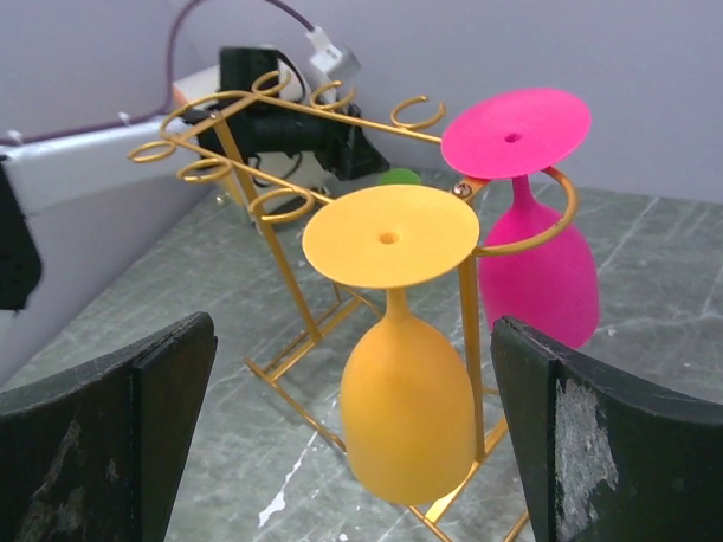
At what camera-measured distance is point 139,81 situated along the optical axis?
0.815 m

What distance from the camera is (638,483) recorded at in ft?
0.233

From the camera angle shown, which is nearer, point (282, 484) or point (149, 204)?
point (282, 484)

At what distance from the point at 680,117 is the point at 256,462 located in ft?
2.134

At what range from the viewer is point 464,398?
252mm

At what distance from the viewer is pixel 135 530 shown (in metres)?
0.099

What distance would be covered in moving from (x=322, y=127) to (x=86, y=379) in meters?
0.549

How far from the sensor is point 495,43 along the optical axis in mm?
610

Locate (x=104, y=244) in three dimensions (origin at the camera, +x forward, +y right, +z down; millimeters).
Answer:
(824, -453, -47)

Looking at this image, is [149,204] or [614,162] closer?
[614,162]

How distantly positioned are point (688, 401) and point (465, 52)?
65.3cm

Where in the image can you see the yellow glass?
(410, 418)

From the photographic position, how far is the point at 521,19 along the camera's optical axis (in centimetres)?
57.2

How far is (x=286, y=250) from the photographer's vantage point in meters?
0.759

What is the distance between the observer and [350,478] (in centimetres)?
47.7

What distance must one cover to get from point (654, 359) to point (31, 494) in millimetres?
554

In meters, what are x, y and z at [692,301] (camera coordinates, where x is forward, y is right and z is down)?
(0.519, 0.378, 0.035)

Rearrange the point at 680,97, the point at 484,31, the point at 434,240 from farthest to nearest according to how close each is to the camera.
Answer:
1. the point at 484,31
2. the point at 680,97
3. the point at 434,240
